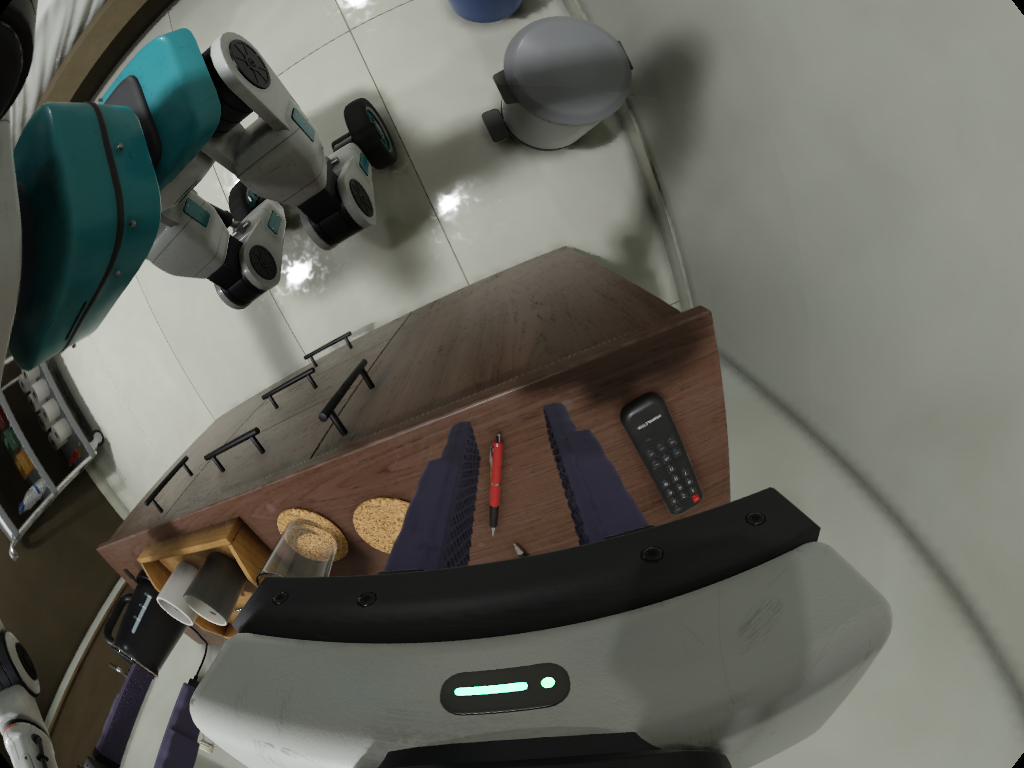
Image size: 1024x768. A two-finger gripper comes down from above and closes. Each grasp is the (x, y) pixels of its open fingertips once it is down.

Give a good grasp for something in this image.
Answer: [[637, 472], [691, 441]]

